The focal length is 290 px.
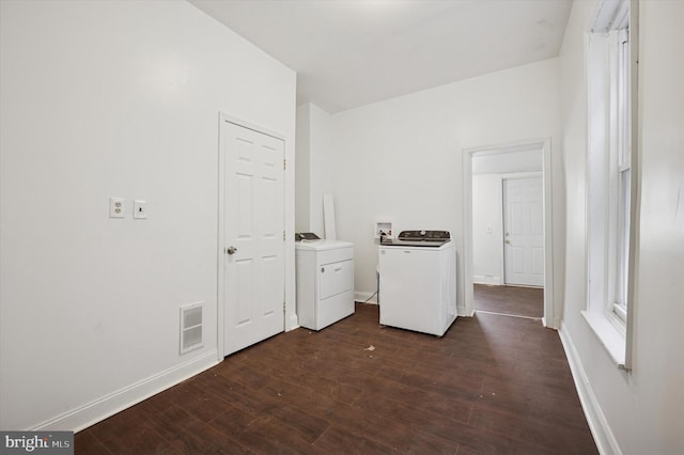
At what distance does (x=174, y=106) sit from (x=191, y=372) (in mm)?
1952

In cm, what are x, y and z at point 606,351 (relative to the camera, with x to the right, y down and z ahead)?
(123, 58, 135)

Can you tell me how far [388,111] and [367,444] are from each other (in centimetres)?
374

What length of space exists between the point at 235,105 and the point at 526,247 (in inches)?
212

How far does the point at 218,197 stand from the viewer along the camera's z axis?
2379 mm

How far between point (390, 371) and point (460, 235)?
1.93 m

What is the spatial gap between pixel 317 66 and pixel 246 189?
163 cm

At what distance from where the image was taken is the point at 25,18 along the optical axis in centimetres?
147

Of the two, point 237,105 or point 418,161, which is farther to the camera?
point 418,161

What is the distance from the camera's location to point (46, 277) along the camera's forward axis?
1527 mm

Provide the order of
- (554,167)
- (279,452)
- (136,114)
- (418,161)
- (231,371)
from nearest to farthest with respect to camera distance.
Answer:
(279,452) → (136,114) → (231,371) → (554,167) → (418,161)

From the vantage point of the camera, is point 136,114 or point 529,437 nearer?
point 529,437

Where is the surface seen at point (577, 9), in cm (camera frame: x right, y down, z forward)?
(170, -158, 210)

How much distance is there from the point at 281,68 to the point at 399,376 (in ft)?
10.1

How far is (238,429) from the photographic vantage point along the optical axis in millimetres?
1565

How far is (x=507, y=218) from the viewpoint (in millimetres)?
5559

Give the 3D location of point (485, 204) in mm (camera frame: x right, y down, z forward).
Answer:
(2818, -450, 5691)

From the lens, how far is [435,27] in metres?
2.54

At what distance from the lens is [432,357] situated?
94.8 inches

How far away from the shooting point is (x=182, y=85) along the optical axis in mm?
2141

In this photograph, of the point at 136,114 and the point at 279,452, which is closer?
the point at 279,452

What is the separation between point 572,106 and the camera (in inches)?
91.3

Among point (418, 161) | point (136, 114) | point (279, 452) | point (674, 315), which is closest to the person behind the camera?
point (674, 315)
